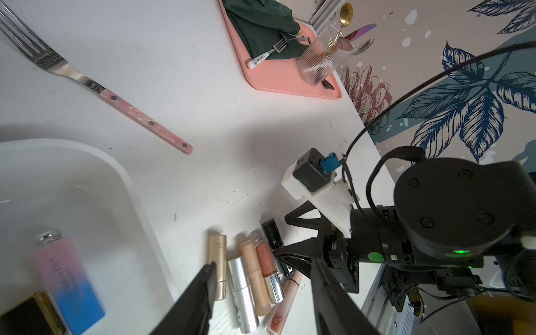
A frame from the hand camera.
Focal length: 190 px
left/right + up/down from the gripper's centerline to the pink handle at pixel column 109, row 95
left: 18.2 centimetres, up: 5.5 centimetres
Along the viewing direction, how far away is the pink handle?
22.0 centimetres
